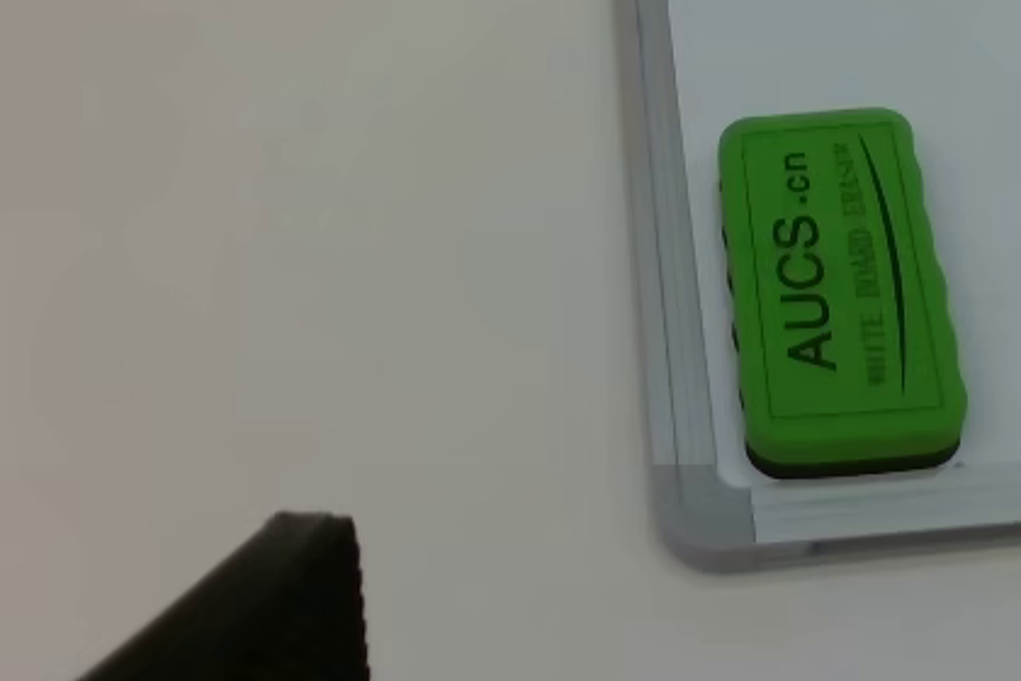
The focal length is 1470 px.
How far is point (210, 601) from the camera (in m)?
0.102
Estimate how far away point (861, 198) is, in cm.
42.3
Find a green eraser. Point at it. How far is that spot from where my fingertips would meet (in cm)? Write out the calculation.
Where the fingertips would meet: at (757, 560), depth: about 12.4 cm
Green eraser: at (847, 297), depth: about 40.1 cm
Ahead = object depth - fingertip depth = 40.1 - 12.4 = 27.7 cm
Right of the fingertips: about 3.2 cm
Down from the fingertips: about -0.4 cm
Straight-line distance = sqrt(ahead^2 + right^2 + down^2) = sqrt(27.7^2 + 3.2^2 + (-0.4)^2) = 27.9 cm
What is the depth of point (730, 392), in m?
0.406
